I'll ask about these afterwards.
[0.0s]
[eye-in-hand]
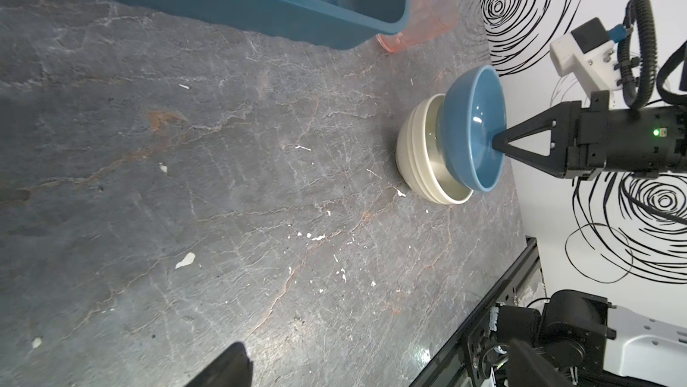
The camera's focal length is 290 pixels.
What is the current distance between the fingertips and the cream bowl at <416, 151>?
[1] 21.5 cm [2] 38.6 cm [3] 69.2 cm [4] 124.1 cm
[1]
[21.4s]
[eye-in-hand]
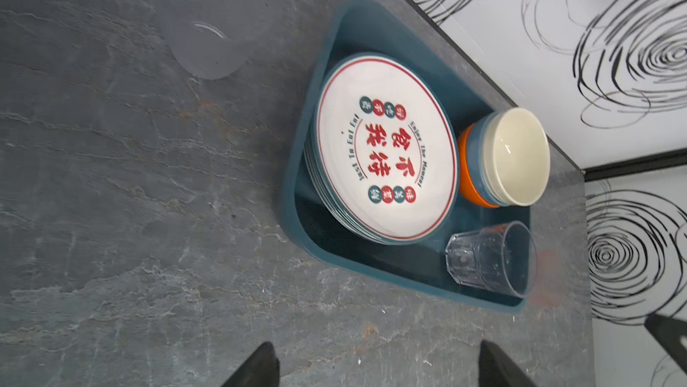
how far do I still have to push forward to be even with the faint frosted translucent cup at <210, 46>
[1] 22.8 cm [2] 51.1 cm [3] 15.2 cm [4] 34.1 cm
[1]
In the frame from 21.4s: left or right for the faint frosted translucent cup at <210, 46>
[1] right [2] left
[2]
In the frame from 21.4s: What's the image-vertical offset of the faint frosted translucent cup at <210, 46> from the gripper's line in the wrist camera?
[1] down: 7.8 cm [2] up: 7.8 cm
[2]
